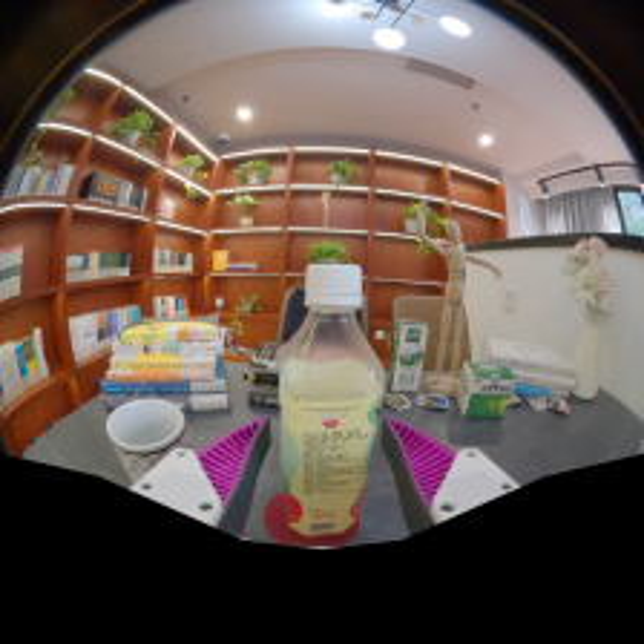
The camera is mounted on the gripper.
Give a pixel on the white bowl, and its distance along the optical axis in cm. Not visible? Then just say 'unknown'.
(145, 429), 18 centimeters
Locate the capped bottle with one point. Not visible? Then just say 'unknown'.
(326, 395)
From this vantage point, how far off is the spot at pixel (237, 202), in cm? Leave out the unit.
225
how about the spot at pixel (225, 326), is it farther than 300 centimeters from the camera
Nope.
